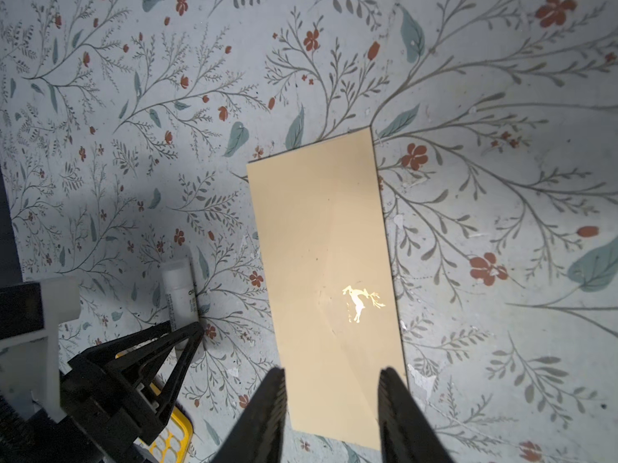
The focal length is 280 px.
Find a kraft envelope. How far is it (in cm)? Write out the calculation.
Position in the image: (311, 185)
Opposite edges: (308, 146), (353, 442)
Size in the image = sqrt((353 - 308)^2 + (442 - 146)^2) = 299 px
Real size ≈ 22.0 cm
Distance from the camera = focal length * real size / size in the image = 280 * 22.0 / 299 = 20.6 cm
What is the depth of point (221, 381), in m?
0.287
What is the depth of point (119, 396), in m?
0.214
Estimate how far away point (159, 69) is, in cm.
27.2
